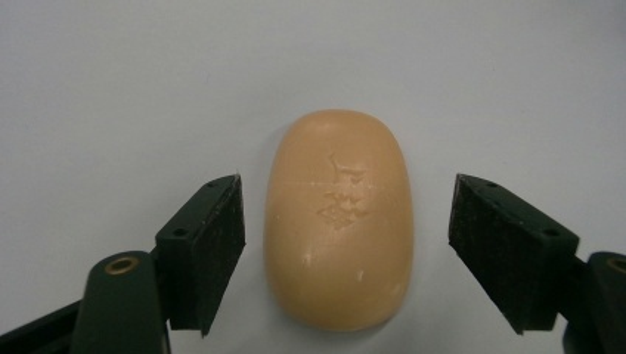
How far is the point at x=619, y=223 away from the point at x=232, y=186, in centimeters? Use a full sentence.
The 3D distance between the point at x=619, y=223 and the point at x=232, y=186 comes to 16.5 cm.
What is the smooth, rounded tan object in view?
It looks like a bar of soap with a worn imprint on top.
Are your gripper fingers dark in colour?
Yes, the gripper fingers are dark.
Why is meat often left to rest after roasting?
Resting lets the juices settle back through the meat so that less runs out when it is cut.
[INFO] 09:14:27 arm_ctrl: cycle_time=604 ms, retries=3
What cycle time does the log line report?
The log line reports a cycle time of 604 ms.
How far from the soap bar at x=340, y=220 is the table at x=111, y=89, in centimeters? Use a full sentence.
The table at x=111, y=89 and the soap bar at x=340, y=220 sit about 14.7 cm from each other.
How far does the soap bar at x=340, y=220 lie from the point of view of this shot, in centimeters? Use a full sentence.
The z-distance from the camera to the soap bar at x=340, y=220 is 11.2 cm.
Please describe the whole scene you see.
A rounded, peach-tan object with worn markings lies on a plain, pale grey surface. Dark gripper fingers reach in from the lower left and lower right, one on each side of it.
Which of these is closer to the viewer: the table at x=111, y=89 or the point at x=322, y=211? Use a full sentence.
Comparing the table at x=111, y=89 and the point at x=322, y=211, the smaller distance from the camera belongs to the point at x=322, y=211.
